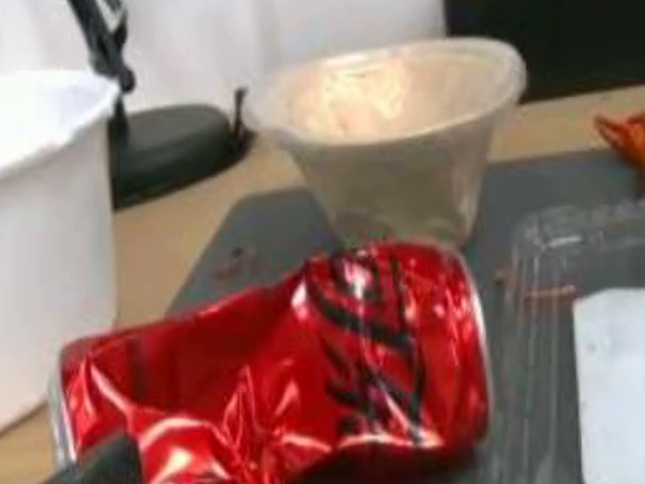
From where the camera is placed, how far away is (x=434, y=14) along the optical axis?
74.1 cm

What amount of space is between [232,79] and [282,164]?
0.188 meters

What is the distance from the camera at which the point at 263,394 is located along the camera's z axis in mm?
268

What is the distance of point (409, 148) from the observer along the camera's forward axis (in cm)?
36.5

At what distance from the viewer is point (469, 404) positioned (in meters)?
0.262

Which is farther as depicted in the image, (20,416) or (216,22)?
(216,22)

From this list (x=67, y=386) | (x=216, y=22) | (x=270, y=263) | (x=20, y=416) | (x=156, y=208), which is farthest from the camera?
(x=216, y=22)

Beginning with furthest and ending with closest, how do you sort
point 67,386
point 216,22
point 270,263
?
point 216,22 > point 270,263 > point 67,386

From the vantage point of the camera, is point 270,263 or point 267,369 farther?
point 270,263

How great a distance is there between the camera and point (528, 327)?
345 mm

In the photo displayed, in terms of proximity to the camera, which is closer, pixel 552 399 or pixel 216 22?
pixel 552 399

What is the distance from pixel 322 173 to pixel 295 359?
0.421ft

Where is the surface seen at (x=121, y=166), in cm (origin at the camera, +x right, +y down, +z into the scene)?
(-14.8, -4.0, 64.1)

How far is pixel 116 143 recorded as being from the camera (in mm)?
685

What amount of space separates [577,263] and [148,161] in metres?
0.360

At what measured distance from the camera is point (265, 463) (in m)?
0.262

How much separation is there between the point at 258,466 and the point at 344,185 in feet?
0.483

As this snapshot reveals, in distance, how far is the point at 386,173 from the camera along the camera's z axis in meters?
0.376

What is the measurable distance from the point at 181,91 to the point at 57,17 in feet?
0.414

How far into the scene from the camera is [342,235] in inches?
16.72

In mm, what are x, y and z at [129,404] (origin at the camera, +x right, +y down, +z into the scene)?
(-60, 39, 262)

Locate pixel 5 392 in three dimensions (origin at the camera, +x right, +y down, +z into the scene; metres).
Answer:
(-0.136, 0.050, 0.366)

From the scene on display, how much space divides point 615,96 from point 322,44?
262 millimetres
